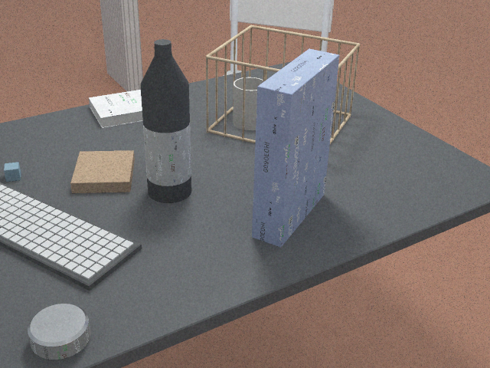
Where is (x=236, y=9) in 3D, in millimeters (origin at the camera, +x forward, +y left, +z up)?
(2525, 33, 710)

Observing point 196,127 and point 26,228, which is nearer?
point 26,228

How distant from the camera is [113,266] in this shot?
1033 millimetres

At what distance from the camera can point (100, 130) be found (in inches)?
57.74

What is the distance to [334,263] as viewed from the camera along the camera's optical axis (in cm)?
107.3

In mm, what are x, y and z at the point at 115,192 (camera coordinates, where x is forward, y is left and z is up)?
(1243, 259, -16)

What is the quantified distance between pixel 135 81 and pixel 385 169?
244.6 cm

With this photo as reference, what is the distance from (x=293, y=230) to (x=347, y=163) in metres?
0.290

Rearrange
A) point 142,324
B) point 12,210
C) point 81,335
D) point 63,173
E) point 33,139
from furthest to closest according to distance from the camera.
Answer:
point 33,139 → point 63,173 → point 12,210 → point 142,324 → point 81,335

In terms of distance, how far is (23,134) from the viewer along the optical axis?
144.1cm

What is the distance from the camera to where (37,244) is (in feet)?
3.527

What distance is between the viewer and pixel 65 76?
3750 millimetres

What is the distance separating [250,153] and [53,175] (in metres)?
0.427

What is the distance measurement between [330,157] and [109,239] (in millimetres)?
544

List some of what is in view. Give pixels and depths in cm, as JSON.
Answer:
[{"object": "book", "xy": [117, 108], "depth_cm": 150.8}, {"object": "can", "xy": [59, 331], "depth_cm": 87.6}]

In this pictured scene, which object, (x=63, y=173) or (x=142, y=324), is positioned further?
(x=63, y=173)

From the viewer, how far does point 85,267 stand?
40.37 inches

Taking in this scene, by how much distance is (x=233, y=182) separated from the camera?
128.8 cm
